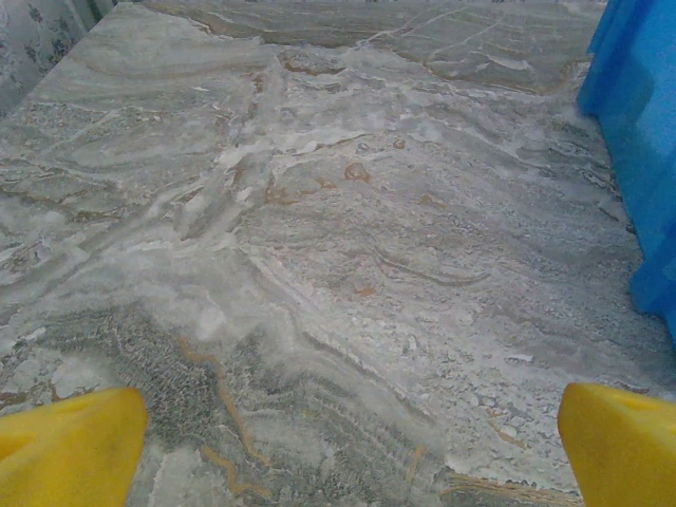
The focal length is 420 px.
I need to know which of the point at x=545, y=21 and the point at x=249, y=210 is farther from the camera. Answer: The point at x=545, y=21 is the farther one.
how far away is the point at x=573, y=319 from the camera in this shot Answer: Depth: 16.7 centimetres.
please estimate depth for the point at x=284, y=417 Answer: 14.8 centimetres.
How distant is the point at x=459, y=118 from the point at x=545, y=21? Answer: Straight line: 15.4 centimetres.
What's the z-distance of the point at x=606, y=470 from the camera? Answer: It's roughly 7.6 centimetres from the lens.
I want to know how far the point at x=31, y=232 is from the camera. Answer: 20.7 centimetres or so.
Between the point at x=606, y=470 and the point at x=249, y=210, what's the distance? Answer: Straight line: 17.7 centimetres.
